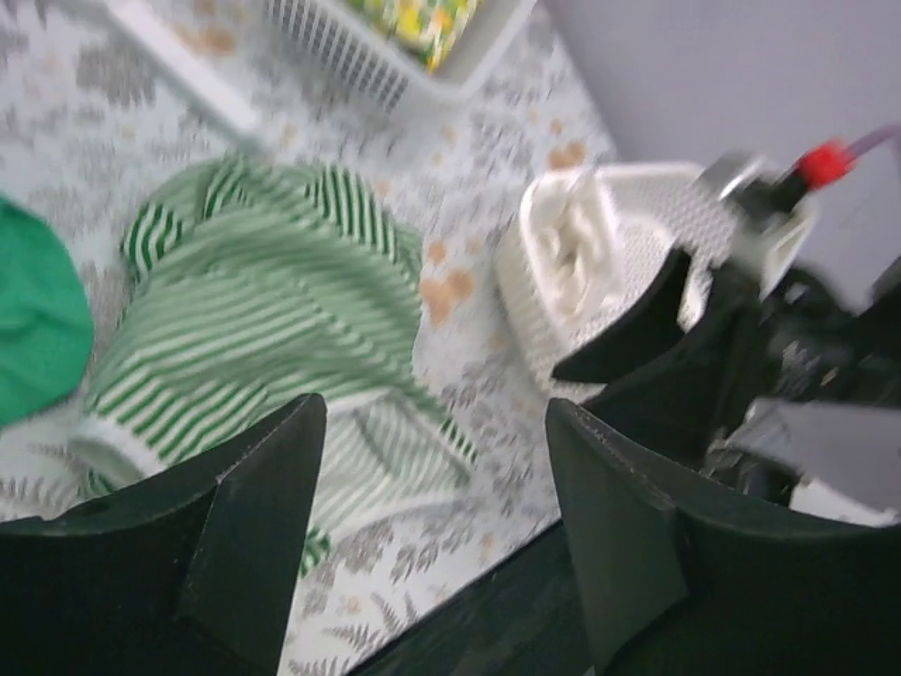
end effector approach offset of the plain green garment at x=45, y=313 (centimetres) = 16
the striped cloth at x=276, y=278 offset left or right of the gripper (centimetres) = left by 12
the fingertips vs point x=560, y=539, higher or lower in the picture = higher
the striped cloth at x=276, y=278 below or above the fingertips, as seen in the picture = above
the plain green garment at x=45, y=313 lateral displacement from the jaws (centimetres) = left by 26
